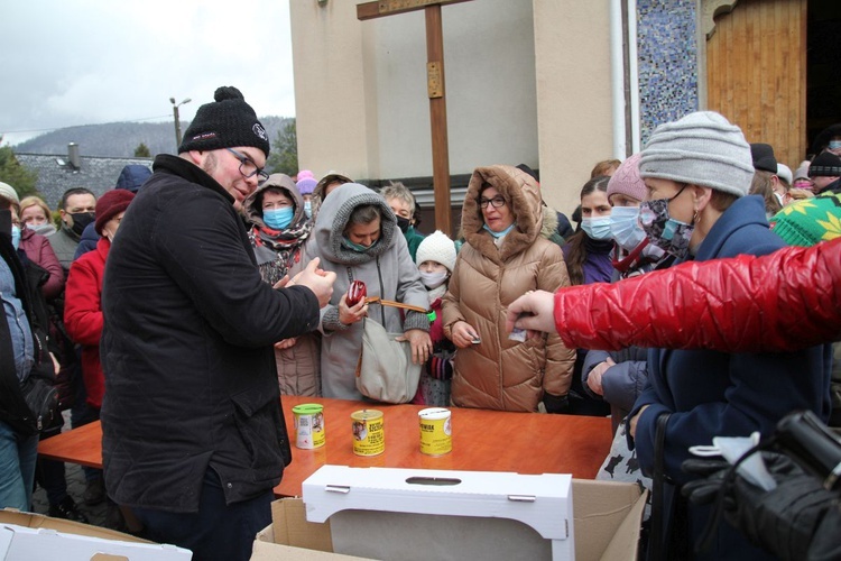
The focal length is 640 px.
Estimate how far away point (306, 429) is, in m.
2.37
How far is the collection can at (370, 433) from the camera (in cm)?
224.8
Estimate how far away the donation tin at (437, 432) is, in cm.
222.7
